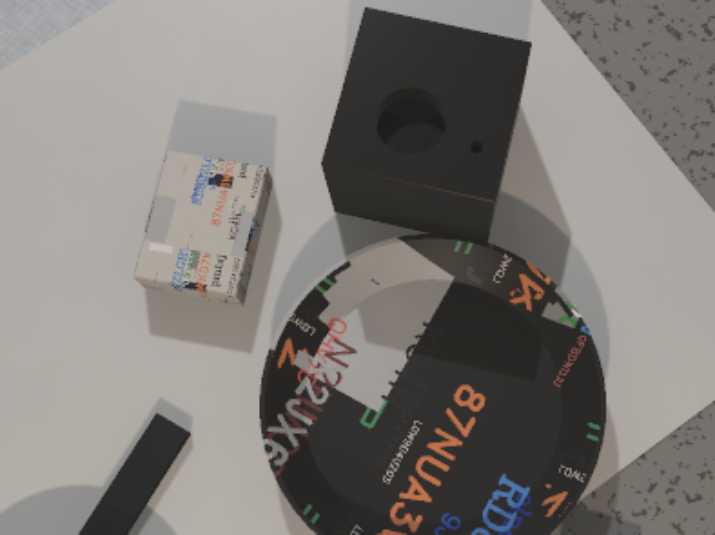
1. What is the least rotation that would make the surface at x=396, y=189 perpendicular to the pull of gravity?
89°
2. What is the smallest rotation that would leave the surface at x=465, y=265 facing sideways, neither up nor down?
44°
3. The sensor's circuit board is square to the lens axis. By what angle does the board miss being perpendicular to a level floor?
74°
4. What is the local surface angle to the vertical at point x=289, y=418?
44°
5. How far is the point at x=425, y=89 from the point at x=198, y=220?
5.1 in
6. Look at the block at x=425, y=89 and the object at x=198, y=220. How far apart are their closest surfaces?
1.3 in
